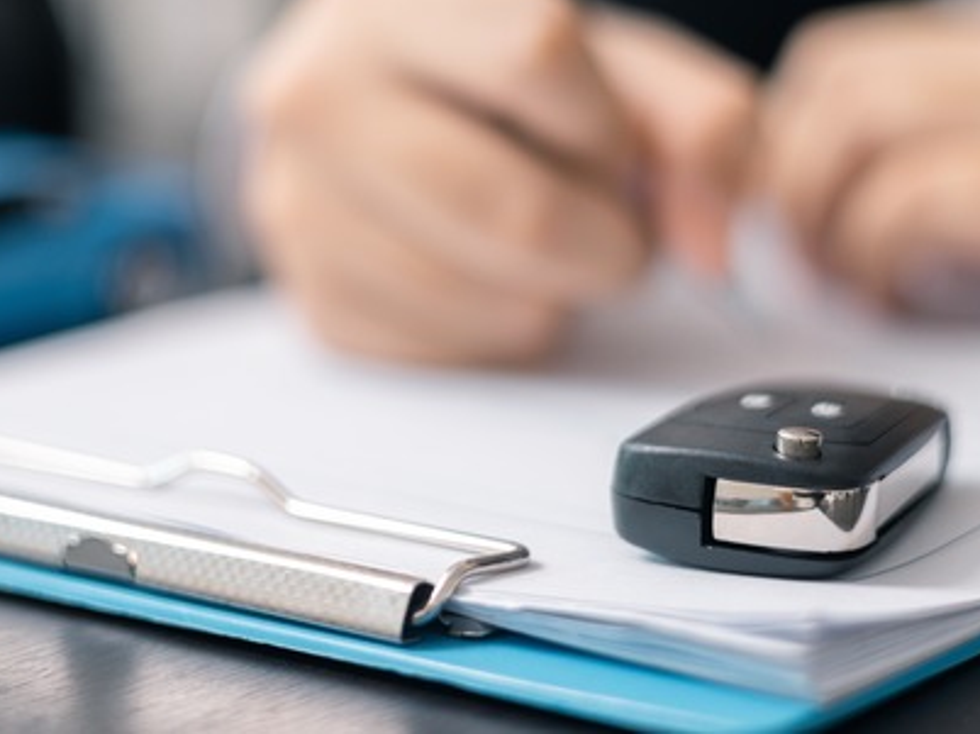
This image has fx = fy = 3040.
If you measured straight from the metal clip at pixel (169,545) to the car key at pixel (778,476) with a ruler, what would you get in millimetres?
91mm
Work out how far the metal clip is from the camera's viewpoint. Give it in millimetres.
449mm
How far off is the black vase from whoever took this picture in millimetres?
902mm
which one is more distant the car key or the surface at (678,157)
the surface at (678,157)
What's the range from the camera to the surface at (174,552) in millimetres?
448mm
